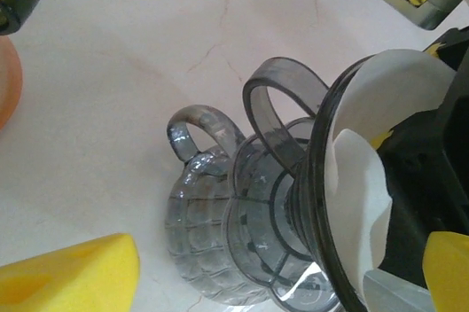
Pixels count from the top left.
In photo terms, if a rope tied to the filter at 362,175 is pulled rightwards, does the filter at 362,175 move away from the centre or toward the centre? away from the centre
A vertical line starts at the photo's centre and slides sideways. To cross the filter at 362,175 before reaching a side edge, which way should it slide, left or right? right
